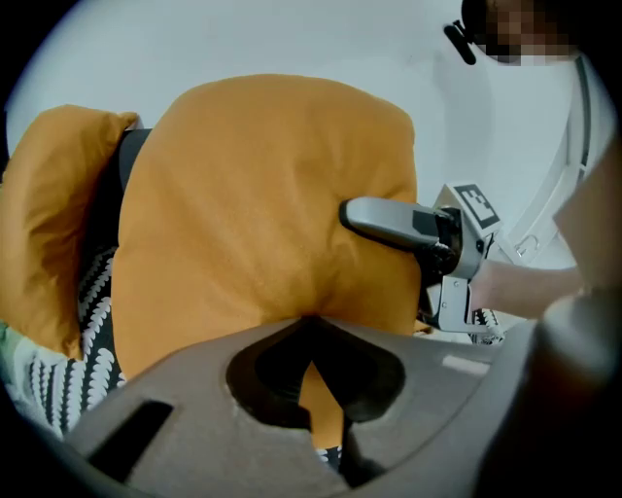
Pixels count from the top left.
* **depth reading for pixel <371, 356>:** 5.4 cm
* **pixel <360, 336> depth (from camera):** 7.4 cm
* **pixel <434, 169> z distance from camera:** 29.1 cm
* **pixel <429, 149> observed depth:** 25.9 cm
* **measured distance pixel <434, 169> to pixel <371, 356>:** 45.4 cm
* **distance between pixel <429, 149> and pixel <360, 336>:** 42.6 cm
